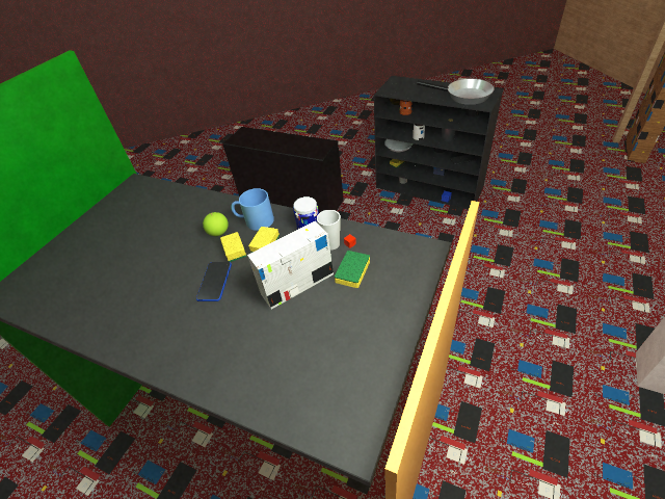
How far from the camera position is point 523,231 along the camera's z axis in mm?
2440

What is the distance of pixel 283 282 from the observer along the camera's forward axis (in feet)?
3.523

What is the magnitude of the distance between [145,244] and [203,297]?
0.343 meters

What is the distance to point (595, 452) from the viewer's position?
1585 millimetres

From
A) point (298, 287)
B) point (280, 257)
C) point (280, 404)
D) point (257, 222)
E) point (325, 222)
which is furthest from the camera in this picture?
point (257, 222)

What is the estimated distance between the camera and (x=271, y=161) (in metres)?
2.513

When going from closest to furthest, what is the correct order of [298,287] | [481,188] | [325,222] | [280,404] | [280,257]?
[280,404]
[280,257]
[298,287]
[325,222]
[481,188]

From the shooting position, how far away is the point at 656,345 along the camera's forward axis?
1663 mm

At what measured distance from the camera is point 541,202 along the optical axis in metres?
2.601

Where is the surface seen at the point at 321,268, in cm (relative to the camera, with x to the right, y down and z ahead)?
(-3.0, 5.2, 113.0)

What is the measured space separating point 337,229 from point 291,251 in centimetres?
20.5

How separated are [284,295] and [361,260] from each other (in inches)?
9.28

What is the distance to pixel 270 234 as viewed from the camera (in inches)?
50.17

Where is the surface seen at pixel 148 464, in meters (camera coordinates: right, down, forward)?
(-0.758, 0.882, 1.713)

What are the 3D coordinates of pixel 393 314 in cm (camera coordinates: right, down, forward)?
(15.5, 16.6, 106.2)

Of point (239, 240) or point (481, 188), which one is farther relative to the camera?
point (481, 188)

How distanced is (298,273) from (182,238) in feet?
1.586

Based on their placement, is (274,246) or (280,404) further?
(274,246)

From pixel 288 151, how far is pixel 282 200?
379mm

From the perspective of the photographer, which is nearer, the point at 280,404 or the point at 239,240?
the point at 280,404

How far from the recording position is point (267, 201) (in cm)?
129.8

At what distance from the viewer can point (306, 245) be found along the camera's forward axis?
104.4 centimetres

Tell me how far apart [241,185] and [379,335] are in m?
2.007
